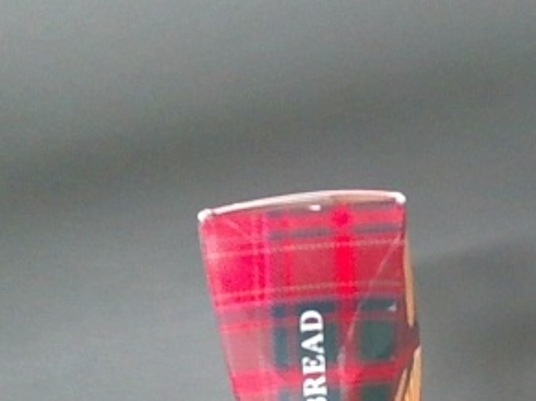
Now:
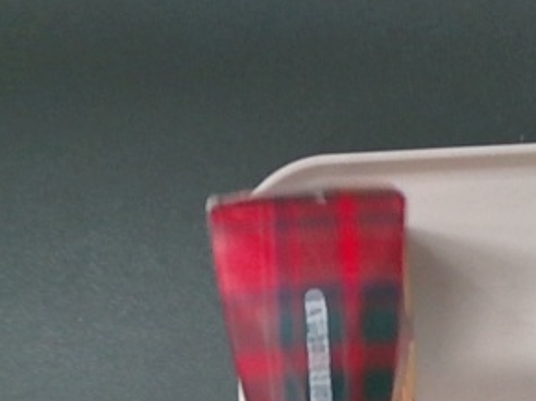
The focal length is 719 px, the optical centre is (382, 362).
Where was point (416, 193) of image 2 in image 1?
out of view
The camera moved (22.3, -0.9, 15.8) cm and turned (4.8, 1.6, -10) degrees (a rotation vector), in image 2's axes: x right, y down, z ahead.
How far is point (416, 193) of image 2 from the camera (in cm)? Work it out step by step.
Match in image 1: out of view, so can't triangulate
Depth ≈ 25.1 cm
